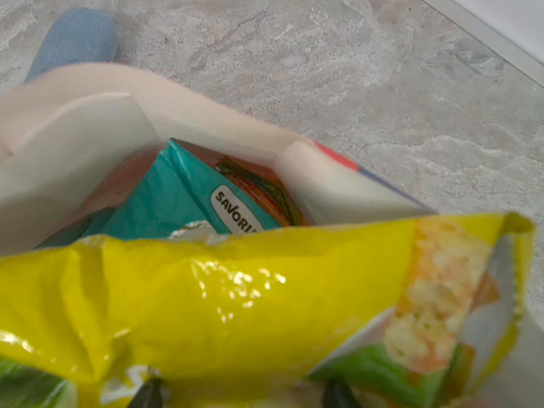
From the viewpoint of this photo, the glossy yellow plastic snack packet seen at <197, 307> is 8.1 cm away.
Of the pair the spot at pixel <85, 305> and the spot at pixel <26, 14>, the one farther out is the spot at pixel <26, 14>.
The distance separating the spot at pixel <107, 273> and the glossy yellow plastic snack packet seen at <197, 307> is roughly 2.0 cm.
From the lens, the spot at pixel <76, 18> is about 34.3 cm away.
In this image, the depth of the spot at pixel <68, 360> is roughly 8.1 cm.
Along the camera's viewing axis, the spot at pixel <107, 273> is 8.3 cm out.
